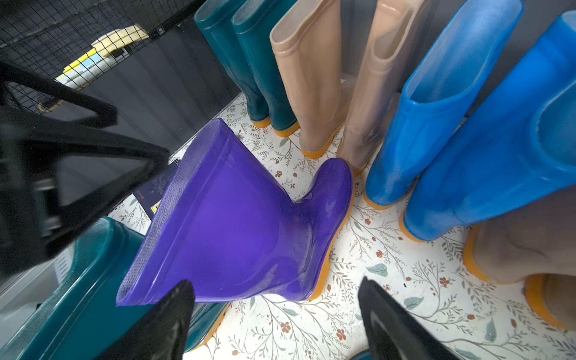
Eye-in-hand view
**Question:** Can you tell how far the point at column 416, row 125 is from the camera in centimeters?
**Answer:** Around 18.2 cm

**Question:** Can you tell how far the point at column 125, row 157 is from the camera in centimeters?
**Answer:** Around 11.7 cm

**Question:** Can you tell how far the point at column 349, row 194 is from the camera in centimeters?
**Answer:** Around 35.1 cm

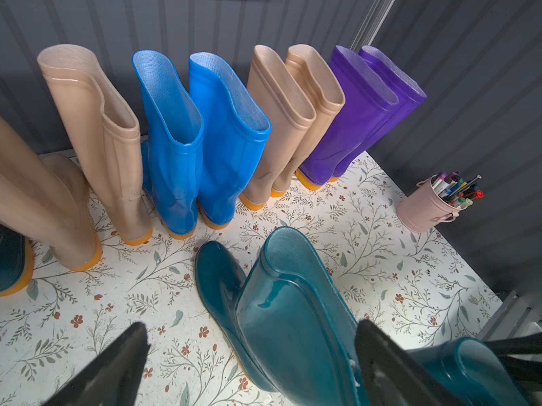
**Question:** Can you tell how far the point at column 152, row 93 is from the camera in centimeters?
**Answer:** Around 24.8 cm

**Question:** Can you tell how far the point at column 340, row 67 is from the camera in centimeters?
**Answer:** Around 43.8 cm

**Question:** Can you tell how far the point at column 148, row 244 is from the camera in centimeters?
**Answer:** Around 41.7 cm

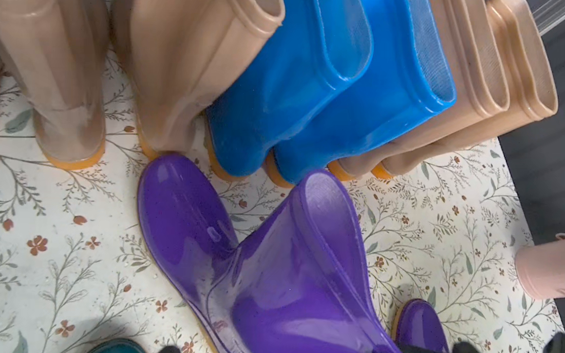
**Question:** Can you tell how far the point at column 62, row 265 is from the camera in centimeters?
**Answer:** Around 35.8 cm

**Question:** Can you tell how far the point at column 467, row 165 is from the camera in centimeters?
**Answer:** Around 66.3 cm

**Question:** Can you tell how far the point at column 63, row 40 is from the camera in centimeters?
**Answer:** Around 20.1 cm

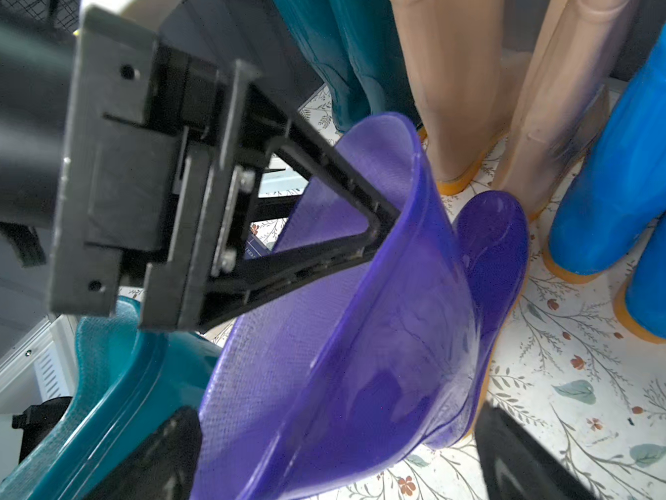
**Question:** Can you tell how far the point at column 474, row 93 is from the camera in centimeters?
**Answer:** Around 34.1 cm

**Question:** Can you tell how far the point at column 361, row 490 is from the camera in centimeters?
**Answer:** Around 33.0 cm

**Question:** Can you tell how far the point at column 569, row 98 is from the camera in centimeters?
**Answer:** Around 22.1 cm

